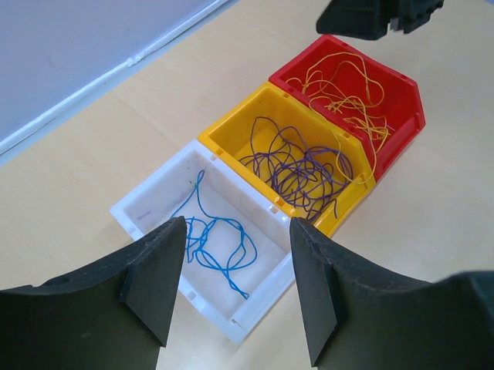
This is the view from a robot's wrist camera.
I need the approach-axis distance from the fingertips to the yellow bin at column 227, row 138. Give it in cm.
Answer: 19.9 cm.
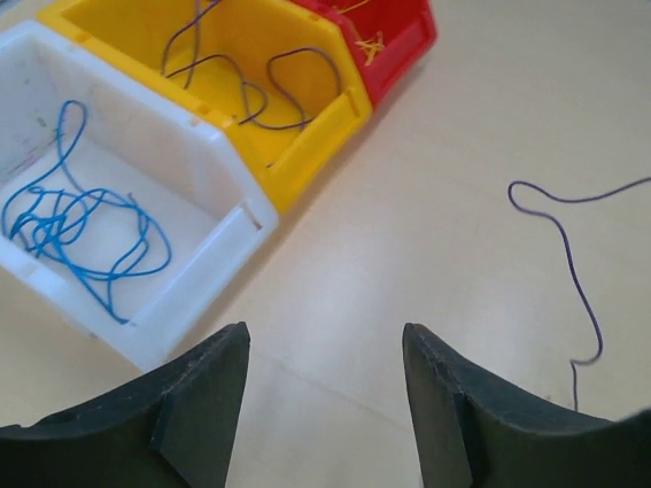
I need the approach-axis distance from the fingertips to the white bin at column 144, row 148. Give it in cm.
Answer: 16.4 cm.
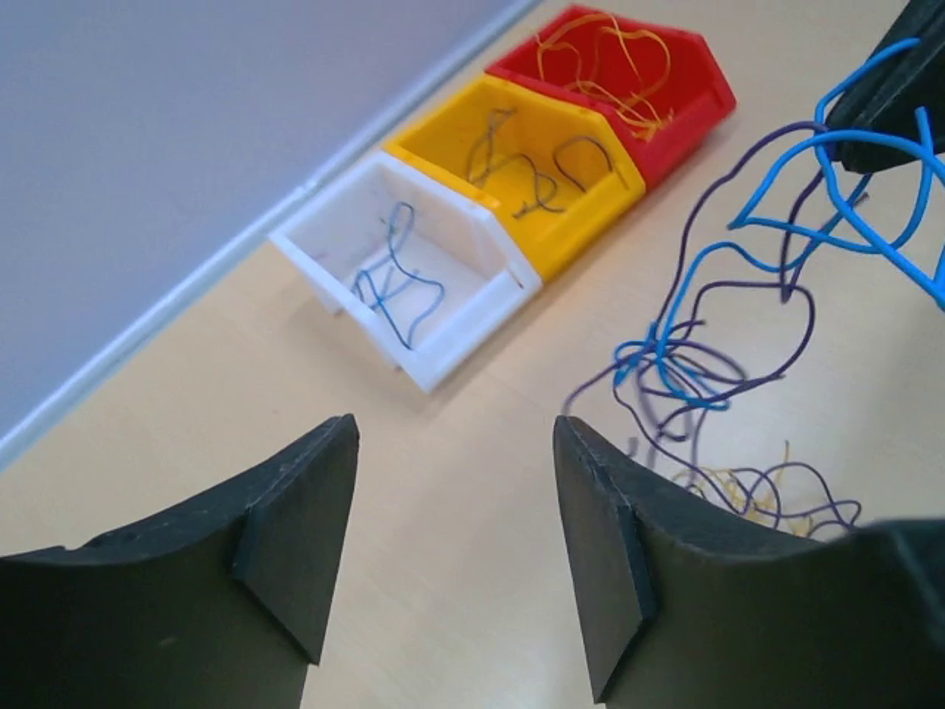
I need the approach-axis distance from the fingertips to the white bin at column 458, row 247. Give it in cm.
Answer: 29.1 cm.
